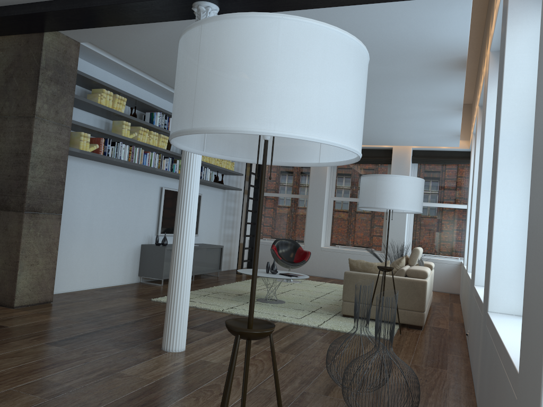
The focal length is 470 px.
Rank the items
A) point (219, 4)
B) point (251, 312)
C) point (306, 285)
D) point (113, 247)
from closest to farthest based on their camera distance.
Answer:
point (251, 312) → point (219, 4) → point (113, 247) → point (306, 285)

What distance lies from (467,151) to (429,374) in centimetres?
726

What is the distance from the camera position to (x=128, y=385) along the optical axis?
298cm

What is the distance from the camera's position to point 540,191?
1.39 metres

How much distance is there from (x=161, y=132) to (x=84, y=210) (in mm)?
1724

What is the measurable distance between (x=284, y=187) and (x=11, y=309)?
7470mm

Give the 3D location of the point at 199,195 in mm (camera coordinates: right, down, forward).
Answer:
(-1362, -146, 8911)

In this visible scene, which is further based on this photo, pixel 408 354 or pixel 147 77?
pixel 147 77

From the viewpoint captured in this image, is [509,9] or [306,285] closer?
[509,9]

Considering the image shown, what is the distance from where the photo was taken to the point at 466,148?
9734 millimetres

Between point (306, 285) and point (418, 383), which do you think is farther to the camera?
point (306, 285)

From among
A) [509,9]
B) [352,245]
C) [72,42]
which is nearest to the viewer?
[509,9]

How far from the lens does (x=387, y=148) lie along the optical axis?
10400mm

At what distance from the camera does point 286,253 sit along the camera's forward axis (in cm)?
950

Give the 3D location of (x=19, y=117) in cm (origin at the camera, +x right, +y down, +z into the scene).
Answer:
(-268, -92, 500)

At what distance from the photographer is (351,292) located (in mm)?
5878

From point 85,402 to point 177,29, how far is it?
3.61 meters

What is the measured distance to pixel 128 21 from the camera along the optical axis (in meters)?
4.47

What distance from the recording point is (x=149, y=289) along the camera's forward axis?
22.4 feet

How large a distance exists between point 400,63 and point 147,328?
387 cm

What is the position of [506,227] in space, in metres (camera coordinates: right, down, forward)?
(1.44, 0.15, 2.89)

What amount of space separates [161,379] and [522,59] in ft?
10.2

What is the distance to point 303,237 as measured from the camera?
36.7 ft
